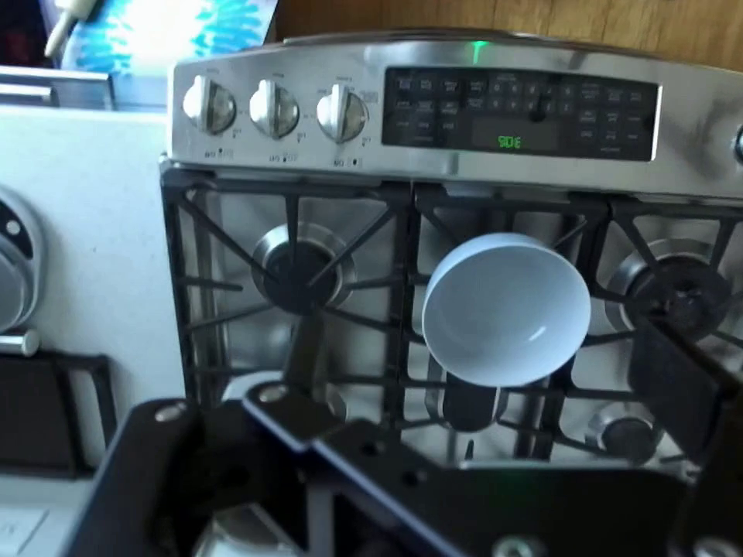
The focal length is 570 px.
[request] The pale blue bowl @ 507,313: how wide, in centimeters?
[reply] 17 cm
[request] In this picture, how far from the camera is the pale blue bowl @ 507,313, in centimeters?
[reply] 61 cm
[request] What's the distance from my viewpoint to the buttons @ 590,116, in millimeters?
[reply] 578 mm
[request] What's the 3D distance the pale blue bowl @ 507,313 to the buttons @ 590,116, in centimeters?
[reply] 22 cm
